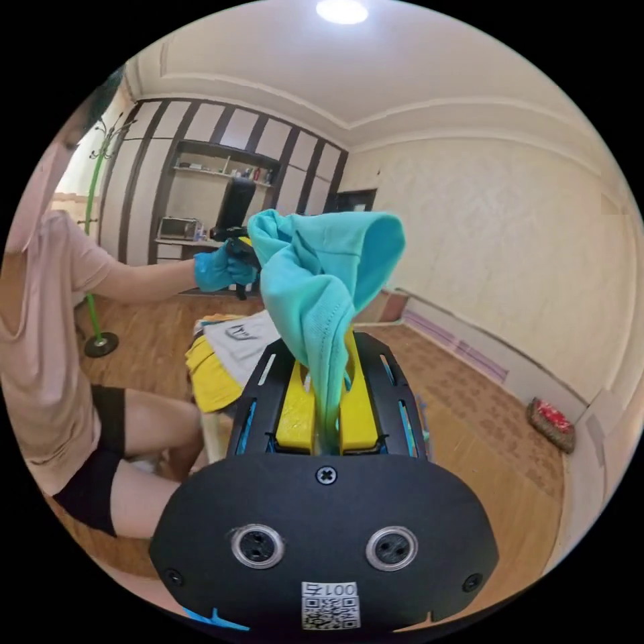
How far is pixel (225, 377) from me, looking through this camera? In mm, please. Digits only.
570

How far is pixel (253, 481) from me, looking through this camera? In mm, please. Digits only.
41

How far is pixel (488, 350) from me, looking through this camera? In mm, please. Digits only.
1308

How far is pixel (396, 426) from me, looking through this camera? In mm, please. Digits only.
61

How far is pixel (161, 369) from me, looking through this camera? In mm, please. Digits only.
1106

